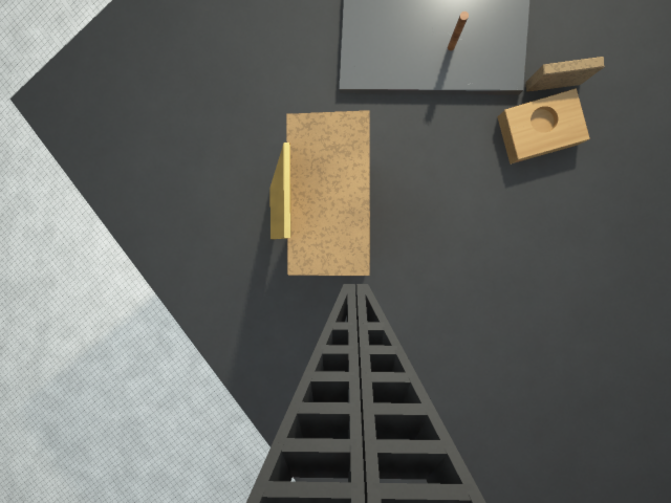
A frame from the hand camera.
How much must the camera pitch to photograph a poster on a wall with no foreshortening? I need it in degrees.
84°
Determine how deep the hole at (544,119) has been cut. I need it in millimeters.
7 mm
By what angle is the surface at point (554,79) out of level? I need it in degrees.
90°
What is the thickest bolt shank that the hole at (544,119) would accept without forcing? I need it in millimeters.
25 mm
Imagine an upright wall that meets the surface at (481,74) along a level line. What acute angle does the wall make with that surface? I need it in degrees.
90°
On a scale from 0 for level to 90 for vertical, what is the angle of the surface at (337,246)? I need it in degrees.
0°
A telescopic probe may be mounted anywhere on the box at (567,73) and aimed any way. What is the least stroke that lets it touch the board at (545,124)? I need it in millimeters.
9 mm
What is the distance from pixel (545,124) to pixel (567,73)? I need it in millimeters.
43 mm
